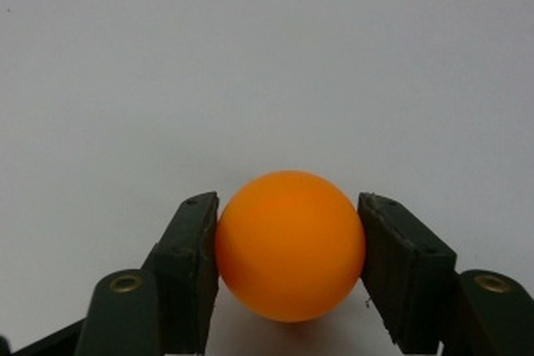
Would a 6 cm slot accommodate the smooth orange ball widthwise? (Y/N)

Y.

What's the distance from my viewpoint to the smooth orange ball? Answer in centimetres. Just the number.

7.8

